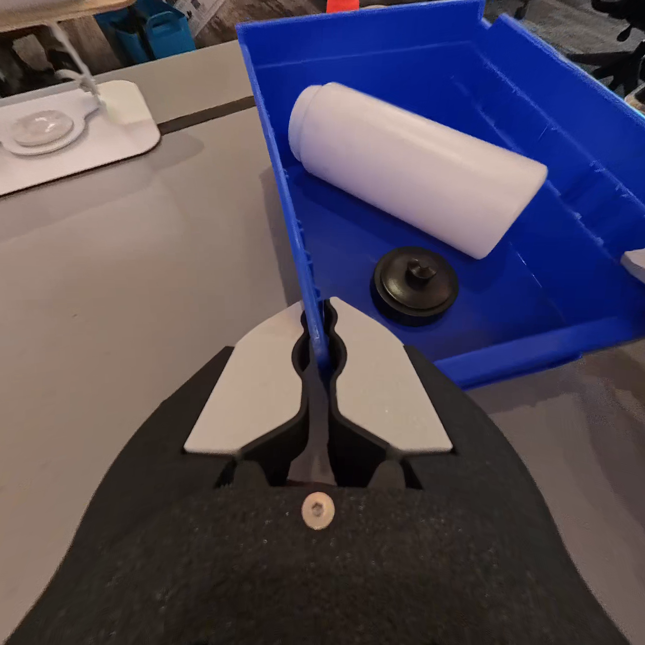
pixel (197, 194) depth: 28 centimeters
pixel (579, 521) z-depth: 16 centimeters
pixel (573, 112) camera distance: 18 centimeters
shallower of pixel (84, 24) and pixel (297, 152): pixel (297, 152)
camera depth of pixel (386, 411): 7 centimeters
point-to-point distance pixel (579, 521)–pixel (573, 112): 26 centimeters
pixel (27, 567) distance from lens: 15 centimeters
